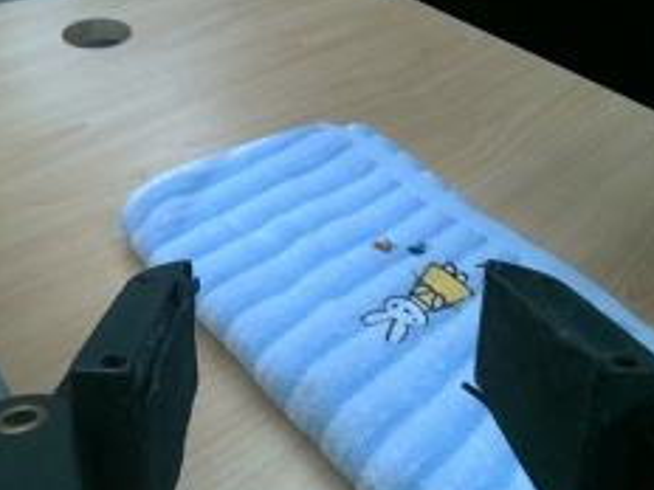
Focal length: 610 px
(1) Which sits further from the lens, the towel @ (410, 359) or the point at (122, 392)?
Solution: The towel @ (410, 359).
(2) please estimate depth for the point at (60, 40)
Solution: Approx. 425mm.
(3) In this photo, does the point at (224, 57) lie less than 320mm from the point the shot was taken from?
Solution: No.
